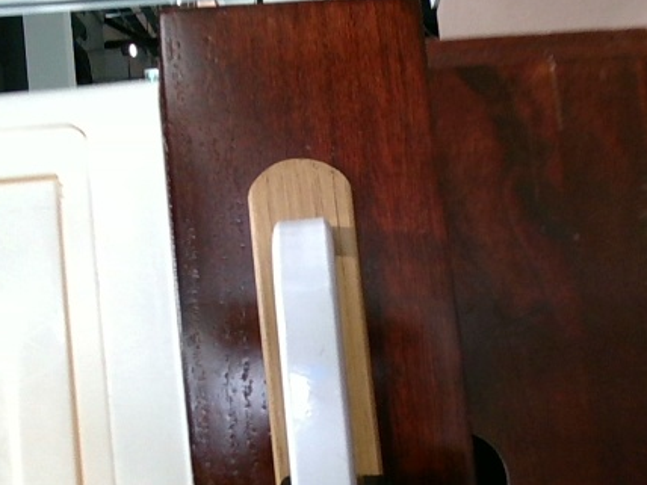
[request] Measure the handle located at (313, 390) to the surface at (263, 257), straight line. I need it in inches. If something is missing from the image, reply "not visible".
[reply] 1.8 inches
